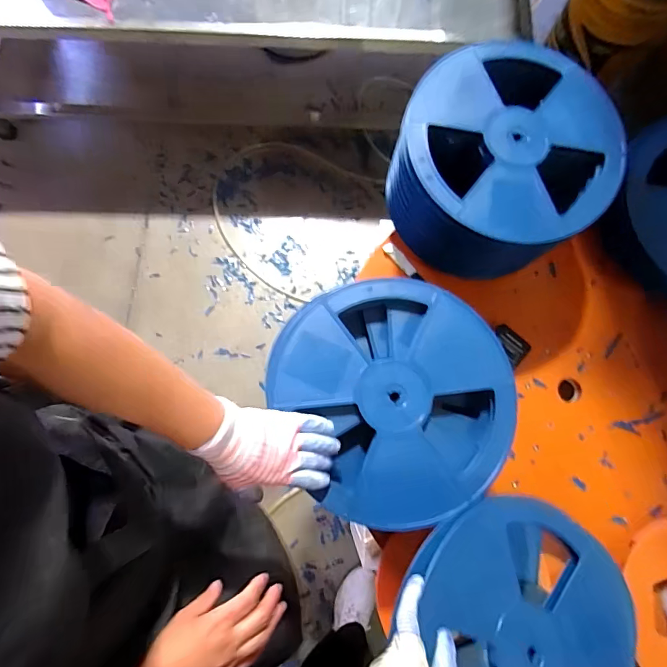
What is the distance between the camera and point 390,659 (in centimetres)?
40.5

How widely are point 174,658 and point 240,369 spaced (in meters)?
0.866

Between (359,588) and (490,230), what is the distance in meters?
0.942

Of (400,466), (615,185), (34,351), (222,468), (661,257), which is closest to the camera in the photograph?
(34,351)

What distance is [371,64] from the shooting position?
1364 mm

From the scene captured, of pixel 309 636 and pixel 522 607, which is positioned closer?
pixel 522 607

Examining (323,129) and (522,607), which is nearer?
(522,607)

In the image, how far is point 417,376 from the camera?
580 millimetres

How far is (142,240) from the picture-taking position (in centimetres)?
130.4

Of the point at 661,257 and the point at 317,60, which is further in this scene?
the point at 317,60

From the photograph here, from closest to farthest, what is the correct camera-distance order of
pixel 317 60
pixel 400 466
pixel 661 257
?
pixel 400 466, pixel 661 257, pixel 317 60

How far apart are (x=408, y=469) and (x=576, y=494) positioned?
1.269ft

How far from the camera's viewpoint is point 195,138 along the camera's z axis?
1328 mm

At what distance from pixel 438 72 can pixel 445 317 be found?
361 mm

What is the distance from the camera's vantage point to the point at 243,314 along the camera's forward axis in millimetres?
1281

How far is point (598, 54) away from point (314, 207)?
0.876 metres

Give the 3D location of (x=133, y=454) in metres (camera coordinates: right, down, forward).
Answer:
(-0.267, 0.162, 0.583)

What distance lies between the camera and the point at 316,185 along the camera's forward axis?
4.471 ft

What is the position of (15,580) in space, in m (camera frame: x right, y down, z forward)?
(-0.168, 0.130, 0.230)

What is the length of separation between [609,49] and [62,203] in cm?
161.8

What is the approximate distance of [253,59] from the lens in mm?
1435

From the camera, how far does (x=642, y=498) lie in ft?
2.408

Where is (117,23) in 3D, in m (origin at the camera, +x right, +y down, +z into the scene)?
(-0.478, -0.686, 0.961)
